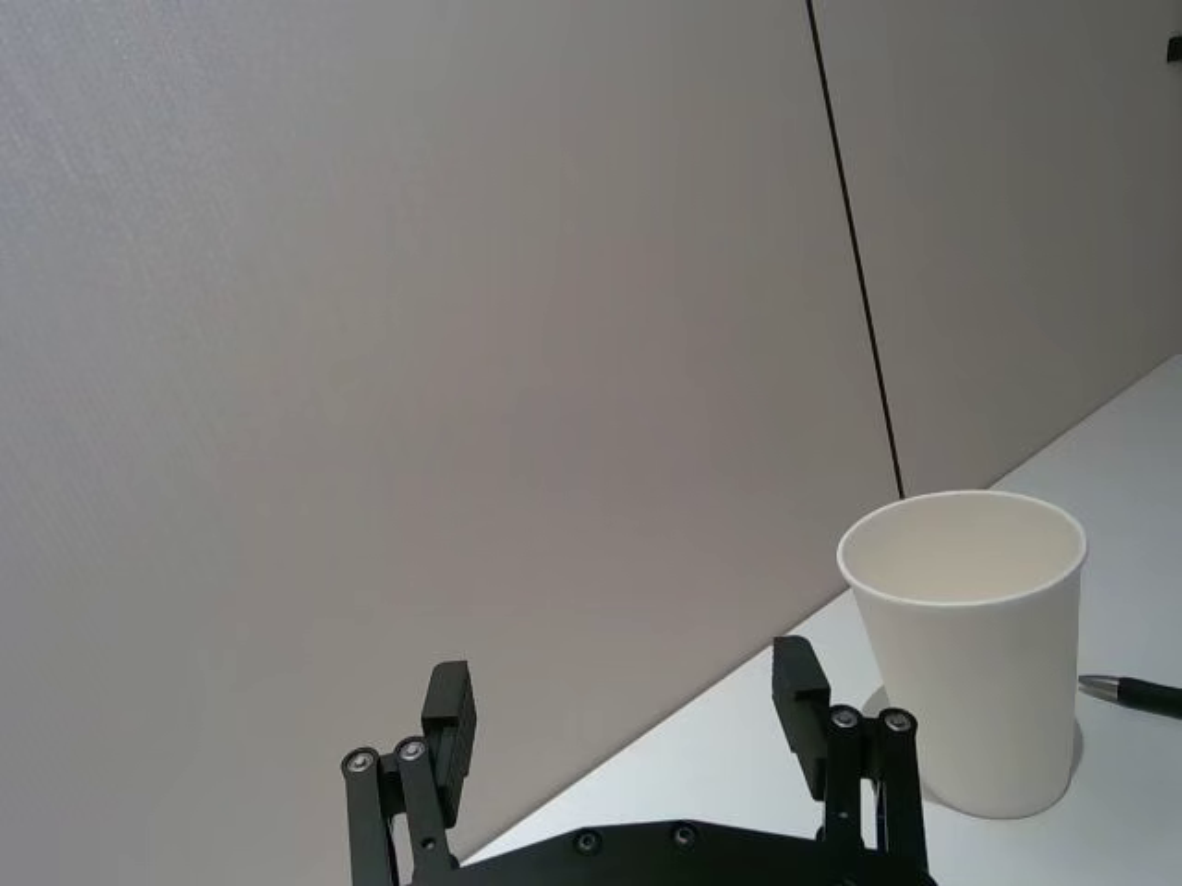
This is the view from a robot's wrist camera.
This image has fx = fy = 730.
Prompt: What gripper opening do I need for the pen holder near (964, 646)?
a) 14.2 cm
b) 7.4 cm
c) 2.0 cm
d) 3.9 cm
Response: b

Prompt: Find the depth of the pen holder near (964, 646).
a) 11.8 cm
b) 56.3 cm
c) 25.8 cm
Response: c

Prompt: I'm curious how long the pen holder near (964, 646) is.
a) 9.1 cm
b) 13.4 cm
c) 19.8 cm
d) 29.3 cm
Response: b

